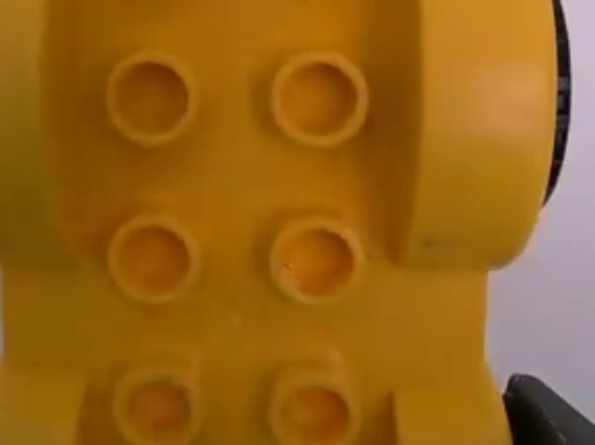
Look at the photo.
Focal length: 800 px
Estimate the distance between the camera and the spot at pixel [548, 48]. 2.7in
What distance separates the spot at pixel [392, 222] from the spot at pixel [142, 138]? 1.0in
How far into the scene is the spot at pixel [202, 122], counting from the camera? 3.0in
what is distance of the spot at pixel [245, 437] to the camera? 3.3in
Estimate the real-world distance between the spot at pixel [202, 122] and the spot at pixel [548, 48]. 1.3in
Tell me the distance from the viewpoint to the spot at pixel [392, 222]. 3.1in
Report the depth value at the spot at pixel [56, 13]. 2.7in
